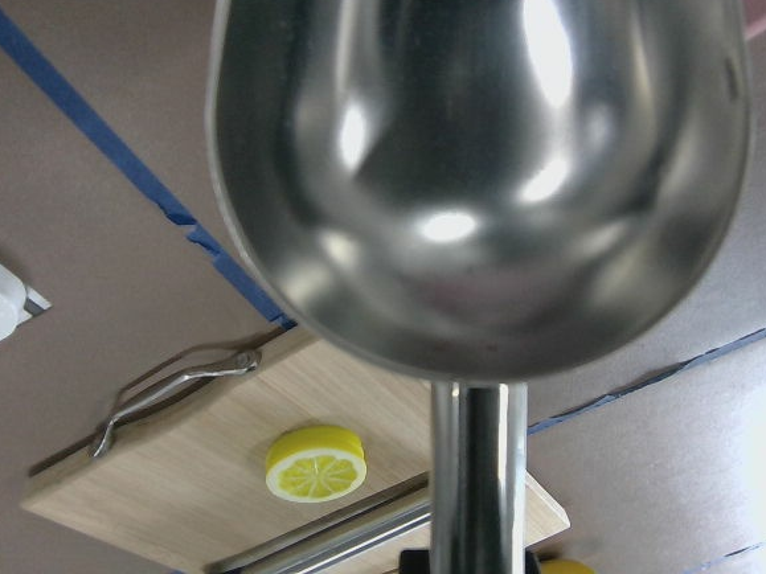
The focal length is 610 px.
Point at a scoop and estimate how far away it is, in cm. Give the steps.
Position in the image: (480, 143)
Opposite edges: (221, 203), (734, 203)
Span in pixels = 734 - 221 = 513 px
Physical span ≈ 10.0 cm
Distance = focal length · physical span / span in pixels = 610 · 10.0 / 513 = 11.9 cm
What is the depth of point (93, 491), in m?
0.358
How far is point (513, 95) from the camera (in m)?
0.126
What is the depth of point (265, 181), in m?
0.119
